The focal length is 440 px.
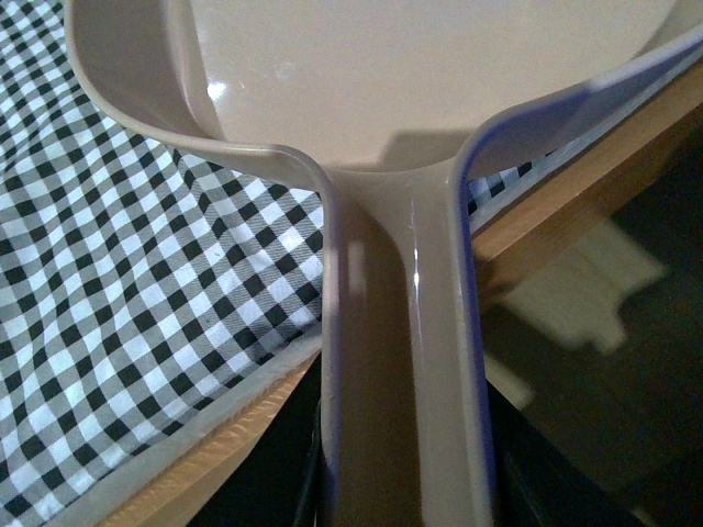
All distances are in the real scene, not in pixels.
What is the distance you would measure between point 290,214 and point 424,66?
107 millimetres

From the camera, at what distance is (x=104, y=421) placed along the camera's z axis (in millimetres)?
228

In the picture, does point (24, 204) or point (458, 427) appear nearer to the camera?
point (458, 427)

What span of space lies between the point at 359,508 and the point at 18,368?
255 mm

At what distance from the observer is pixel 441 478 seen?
0.078 metres

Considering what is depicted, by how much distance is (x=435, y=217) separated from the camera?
3.64 inches

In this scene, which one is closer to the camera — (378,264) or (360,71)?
(378,264)

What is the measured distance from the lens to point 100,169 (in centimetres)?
28.3

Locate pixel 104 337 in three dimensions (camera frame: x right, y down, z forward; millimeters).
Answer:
(-134, 37, 238)

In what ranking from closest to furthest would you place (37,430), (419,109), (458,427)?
(458,427) → (419,109) → (37,430)

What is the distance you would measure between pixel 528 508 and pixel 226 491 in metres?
0.044

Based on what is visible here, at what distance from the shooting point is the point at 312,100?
0.587ft

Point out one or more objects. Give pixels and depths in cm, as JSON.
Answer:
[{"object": "dustpan", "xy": [417, 98], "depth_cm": 16.8}]

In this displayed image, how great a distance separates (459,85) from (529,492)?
0.477 feet

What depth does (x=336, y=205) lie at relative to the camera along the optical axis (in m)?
0.091

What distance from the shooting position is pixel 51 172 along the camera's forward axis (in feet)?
0.948

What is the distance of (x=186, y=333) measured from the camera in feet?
0.769

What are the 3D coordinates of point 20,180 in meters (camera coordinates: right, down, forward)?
(-0.218, -0.059, 0.286)
